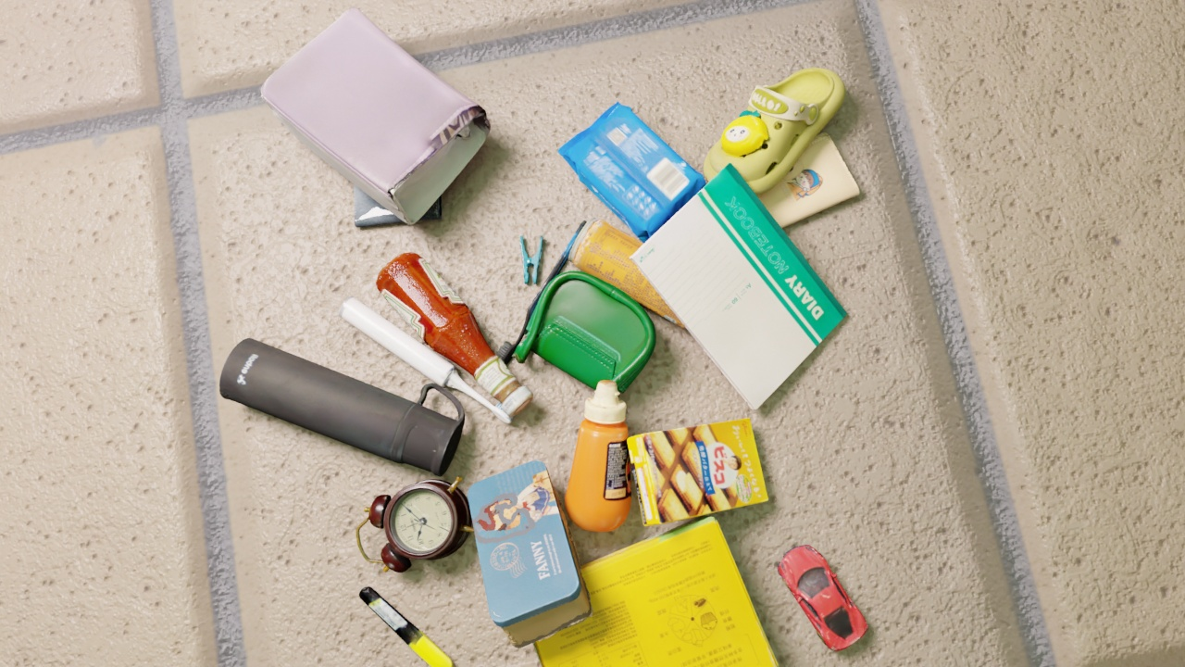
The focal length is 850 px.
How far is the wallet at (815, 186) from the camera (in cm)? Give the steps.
Edge pixels: (767, 210), (844, 161)
Physical span parallel to the image plane ≈ 10.0 cm
Apparent span = √((844 − 767)² + (210 − 161)²) = 91 px
Depth = focal length × physical span / apparent span = 850 × 10.0 / 91 = 93.4 cm
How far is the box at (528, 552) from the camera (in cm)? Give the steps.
Edge pixels: (495, 473), (545, 637)
Physical span parallel to the image plane ≈ 16.1 cm
Apparent span = √((545 − 495)² + (637 − 473)²) = 171 px
Depth = focal length × physical span / apparent span = 850 × 16.1 / 171 = 80.0 cm
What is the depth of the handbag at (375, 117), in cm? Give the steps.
Edge pixels: (298, 50), (457, 176)
Physical span parallel to the image plane ≈ 21.4 cm
Apparent span = √((457 − 298)² + (176 − 50)²) = 203 px
Depth = focal length × physical span / apparent span = 850 × 21.4 / 203 = 89.6 cm
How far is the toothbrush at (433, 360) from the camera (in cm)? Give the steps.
Edge pixels: (342, 303), (512, 420)
Physical span parallel to the image plane ≈ 21.9 cm
Apparent span = √((512 − 342)² + (420 − 303)²) = 206 px
Depth = focal length × physical span / apparent span = 850 × 21.9 / 206 = 90.4 cm
